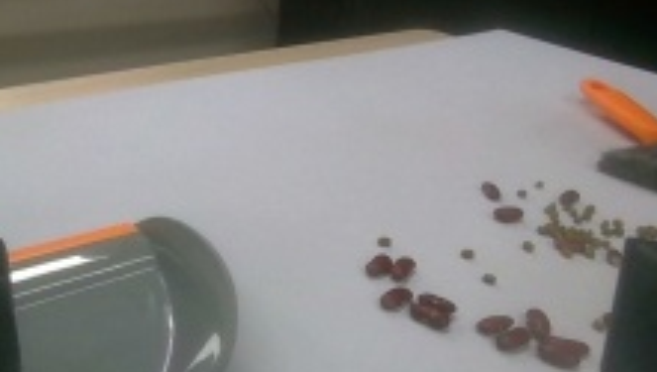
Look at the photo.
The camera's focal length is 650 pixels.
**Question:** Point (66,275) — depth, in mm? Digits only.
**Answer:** 251

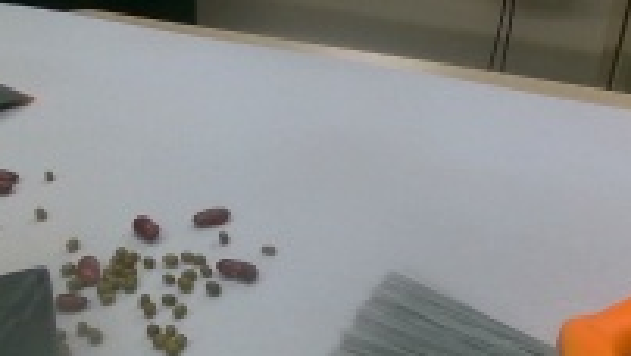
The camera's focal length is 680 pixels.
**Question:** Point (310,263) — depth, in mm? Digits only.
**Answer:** 253

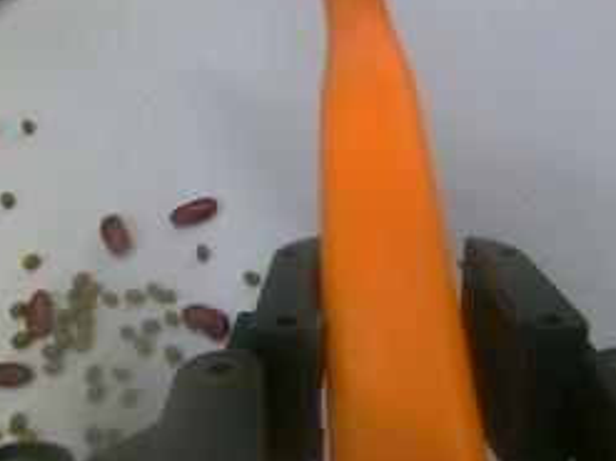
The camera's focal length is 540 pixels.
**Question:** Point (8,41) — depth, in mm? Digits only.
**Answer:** 270

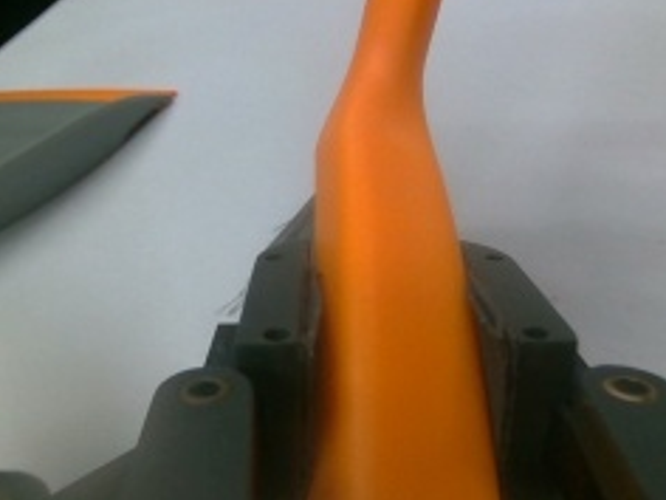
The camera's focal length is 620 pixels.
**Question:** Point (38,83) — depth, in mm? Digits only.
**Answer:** 384

